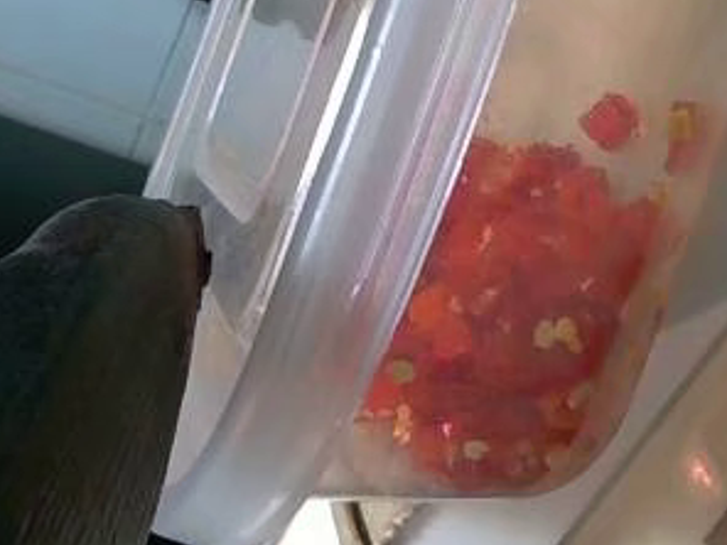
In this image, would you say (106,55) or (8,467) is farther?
(106,55)

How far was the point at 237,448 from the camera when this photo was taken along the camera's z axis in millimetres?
117

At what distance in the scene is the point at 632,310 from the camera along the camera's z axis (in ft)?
0.501

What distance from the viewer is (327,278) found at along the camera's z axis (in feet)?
0.350

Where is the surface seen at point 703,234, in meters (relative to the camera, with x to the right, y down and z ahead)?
(0.057, -0.006, 0.162)

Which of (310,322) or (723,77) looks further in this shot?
(723,77)

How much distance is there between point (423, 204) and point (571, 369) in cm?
5.9

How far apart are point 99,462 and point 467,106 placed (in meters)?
0.049

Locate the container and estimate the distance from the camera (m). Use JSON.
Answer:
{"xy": [472, 60], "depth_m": 0.099}

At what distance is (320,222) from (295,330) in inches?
0.49

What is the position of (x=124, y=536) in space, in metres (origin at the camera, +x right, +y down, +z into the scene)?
(-0.018, 0.020, 0.082)

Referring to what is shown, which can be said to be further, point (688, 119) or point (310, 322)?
point (688, 119)

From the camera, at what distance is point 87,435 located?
7.3 centimetres

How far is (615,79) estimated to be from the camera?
0.141 metres

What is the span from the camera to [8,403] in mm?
67

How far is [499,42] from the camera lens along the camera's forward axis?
9.9 cm

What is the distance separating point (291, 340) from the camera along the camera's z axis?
0.361 ft

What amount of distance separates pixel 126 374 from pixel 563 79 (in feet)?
0.271
